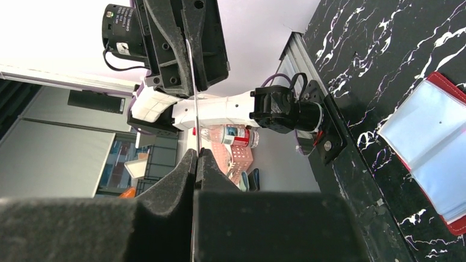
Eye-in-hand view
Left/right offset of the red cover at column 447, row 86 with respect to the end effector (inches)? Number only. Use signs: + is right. 11.0
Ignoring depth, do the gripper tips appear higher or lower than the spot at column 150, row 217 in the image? higher
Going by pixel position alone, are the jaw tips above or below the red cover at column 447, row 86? below
